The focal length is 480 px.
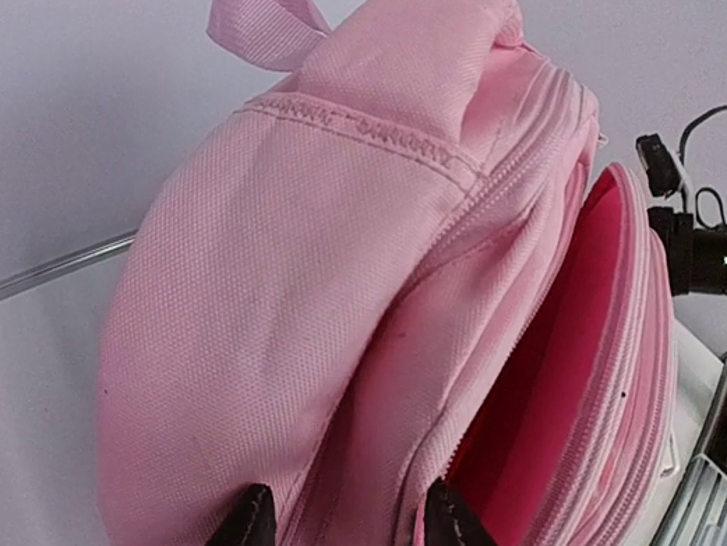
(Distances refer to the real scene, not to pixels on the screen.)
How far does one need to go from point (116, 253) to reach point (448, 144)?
58.6 centimetres

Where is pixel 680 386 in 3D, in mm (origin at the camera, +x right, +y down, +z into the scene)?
(496, 180, 618)

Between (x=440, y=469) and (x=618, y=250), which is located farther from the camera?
(x=618, y=250)

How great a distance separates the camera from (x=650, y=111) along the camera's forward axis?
0.68 metres

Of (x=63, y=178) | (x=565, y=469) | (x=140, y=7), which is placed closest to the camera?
(x=565, y=469)

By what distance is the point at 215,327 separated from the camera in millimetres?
89

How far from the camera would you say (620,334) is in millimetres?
128

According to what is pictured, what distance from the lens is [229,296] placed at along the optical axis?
9.0 cm

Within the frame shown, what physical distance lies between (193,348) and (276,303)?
0.063 ft

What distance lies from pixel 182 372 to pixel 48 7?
0.48 m

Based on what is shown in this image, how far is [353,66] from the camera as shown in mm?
99

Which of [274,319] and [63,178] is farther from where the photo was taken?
[63,178]

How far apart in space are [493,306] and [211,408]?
62 mm

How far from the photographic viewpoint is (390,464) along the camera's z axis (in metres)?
0.09

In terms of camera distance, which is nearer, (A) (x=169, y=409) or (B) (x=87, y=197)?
(A) (x=169, y=409)

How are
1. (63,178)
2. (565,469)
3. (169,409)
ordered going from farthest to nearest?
(63,178) > (565,469) > (169,409)

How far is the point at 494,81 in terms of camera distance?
0.385 feet

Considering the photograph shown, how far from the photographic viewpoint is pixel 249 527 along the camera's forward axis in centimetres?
7.3

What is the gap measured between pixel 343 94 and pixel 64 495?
44.7cm

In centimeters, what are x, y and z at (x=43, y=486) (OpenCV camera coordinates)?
(-30.0, 20.4, 34.8)

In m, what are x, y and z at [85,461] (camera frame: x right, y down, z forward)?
(-0.266, 0.183, 0.379)

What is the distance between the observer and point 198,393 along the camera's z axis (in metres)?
0.09

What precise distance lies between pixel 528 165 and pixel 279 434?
82 mm
